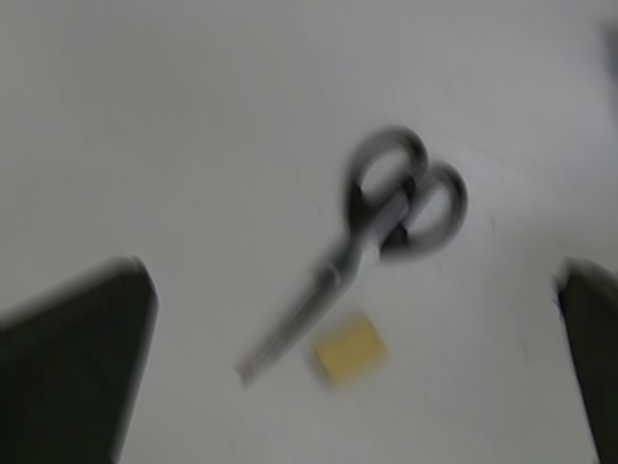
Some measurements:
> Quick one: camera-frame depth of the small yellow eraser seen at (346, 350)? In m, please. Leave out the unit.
0.354
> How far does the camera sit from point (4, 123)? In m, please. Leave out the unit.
0.368
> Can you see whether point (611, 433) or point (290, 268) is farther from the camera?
point (290, 268)
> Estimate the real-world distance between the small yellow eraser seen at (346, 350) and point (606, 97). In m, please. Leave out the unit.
0.218
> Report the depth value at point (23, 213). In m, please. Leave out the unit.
0.363
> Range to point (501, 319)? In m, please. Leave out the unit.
0.373
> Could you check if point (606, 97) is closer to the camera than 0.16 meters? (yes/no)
No.
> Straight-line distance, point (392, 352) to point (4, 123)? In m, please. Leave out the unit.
0.234
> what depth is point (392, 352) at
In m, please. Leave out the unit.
0.366
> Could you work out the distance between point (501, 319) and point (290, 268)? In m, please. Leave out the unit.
0.119
